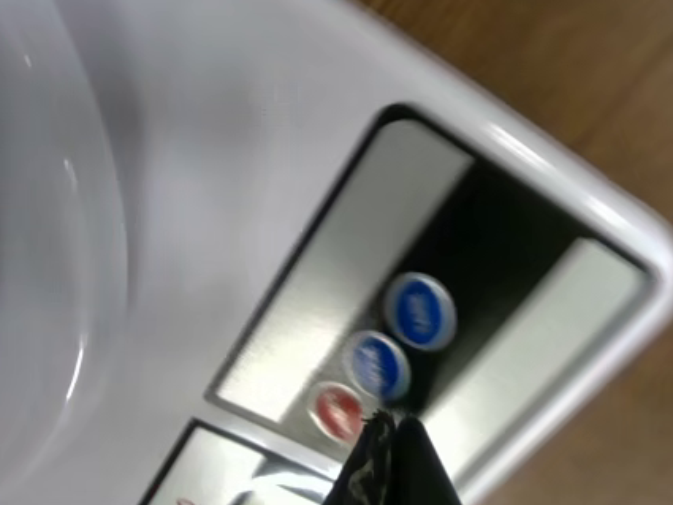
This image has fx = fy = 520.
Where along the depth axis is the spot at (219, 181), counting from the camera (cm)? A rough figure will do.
around 9 cm
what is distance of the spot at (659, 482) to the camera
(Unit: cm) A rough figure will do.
around 11 cm
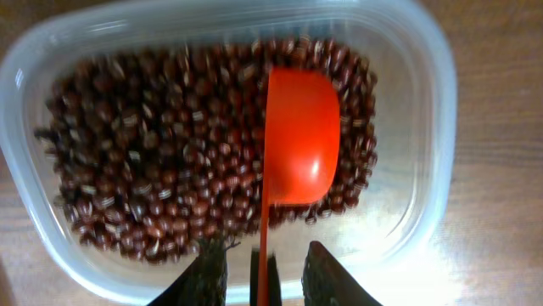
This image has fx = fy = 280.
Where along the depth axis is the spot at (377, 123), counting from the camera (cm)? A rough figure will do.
around 17 cm
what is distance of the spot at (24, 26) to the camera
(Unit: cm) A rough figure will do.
around 15 cm
